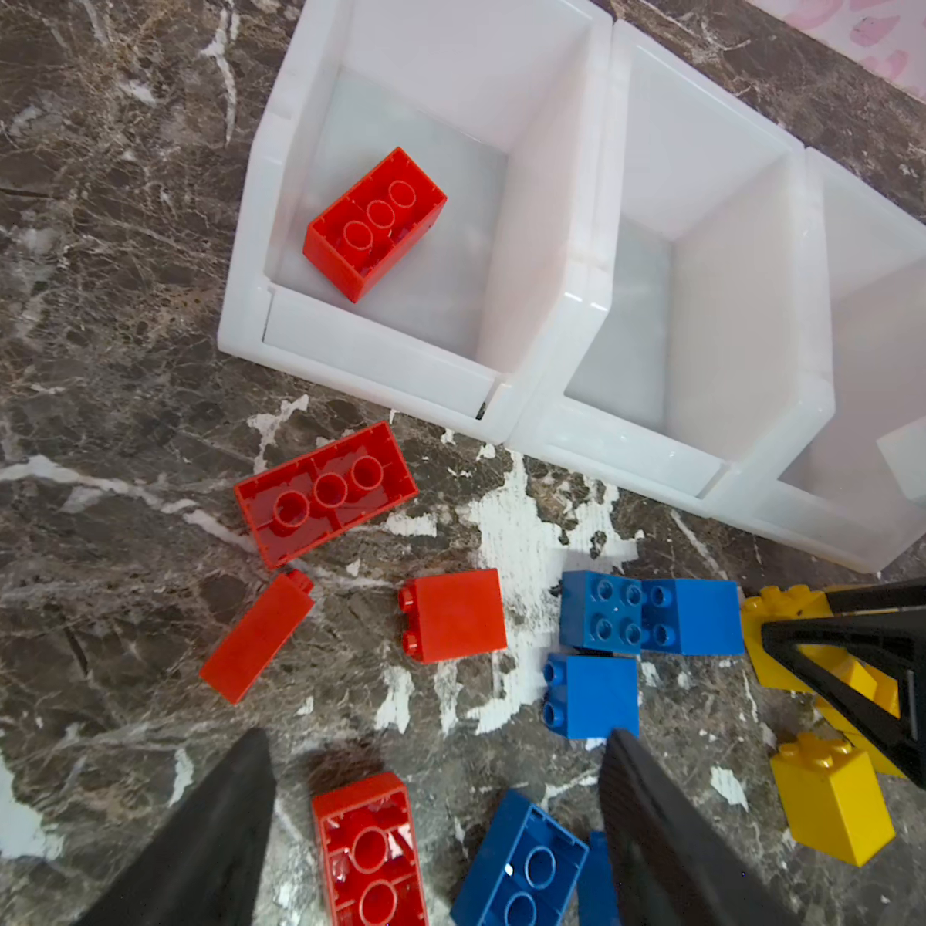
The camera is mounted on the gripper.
Q: If the photo were rotated 180 degrees, which side of the blue brick at (593, 683) would the small red square plastic brick at (372, 226) be on, right or left?
A: right
Q: Numbering the items starting from the image's left edge, which gets number 1, the red lego at (336, 487) or the blue brick at (593, 683)?
A: the red lego
Q: If you swept your eyes down from the top edge of the picture, which of the small red square plastic brick at (372, 226) or the blue brick at (593, 683) would you come to first?
A: the small red square plastic brick
